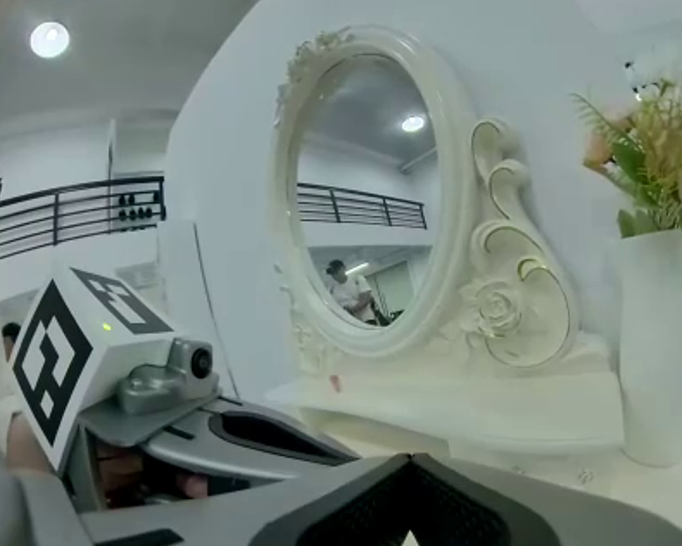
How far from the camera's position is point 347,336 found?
520 mm

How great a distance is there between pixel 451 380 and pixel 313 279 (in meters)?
0.43

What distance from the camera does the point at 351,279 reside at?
1.921 ft

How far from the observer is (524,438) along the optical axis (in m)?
0.15

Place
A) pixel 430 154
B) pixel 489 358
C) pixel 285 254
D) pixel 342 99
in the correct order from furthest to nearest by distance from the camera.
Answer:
pixel 285 254
pixel 342 99
pixel 430 154
pixel 489 358

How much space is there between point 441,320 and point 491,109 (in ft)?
0.99

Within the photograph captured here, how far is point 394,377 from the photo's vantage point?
42.8 cm

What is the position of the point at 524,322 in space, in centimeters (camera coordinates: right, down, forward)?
(21.2, 5.2, 25.0)

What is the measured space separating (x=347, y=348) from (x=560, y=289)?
15.71 inches

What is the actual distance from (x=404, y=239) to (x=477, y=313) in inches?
7.83

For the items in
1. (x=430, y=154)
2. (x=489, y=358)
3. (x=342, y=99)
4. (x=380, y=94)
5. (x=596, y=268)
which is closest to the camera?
(x=596, y=268)

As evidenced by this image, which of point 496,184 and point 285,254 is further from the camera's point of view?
point 285,254

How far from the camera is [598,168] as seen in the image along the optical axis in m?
0.17

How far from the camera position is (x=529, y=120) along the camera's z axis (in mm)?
259

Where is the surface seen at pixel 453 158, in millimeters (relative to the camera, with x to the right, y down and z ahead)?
(133, -151, 305)

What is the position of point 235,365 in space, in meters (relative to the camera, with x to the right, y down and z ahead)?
(-0.592, 0.476, 1.383)

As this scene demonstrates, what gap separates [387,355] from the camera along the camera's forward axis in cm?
43.1

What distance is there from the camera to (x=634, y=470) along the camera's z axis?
10.1 centimetres

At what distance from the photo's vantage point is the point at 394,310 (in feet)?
1.53

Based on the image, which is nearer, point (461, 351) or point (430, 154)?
point (461, 351)

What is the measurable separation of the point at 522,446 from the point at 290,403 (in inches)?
20.29

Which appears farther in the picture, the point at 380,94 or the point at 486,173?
the point at 380,94

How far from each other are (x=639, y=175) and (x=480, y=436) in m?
0.26
